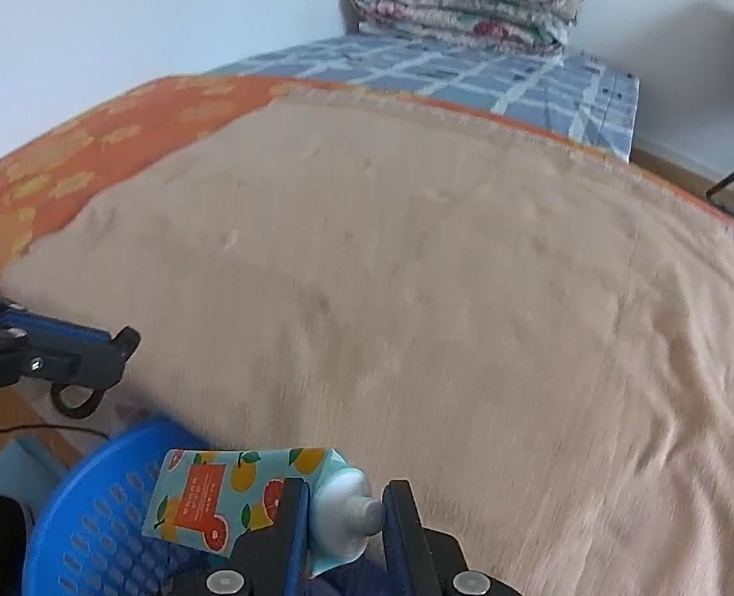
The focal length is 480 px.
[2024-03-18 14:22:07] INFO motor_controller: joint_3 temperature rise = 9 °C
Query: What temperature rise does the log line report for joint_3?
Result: 9 °C
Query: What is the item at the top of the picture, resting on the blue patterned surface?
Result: Folded floral bedding or fabric
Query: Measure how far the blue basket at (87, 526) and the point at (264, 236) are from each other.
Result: 271 mm
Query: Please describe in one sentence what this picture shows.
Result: A robotic gripper is positioned with a fruit-patterned tube above a perforated blue basket, beside a broad surface covered with beige fabric, with patterned textiles in the background.
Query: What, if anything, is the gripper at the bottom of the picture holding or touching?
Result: The gripper is holding a light teal tube with a white cap and a fruit design.
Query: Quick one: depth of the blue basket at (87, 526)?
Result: 282 mm
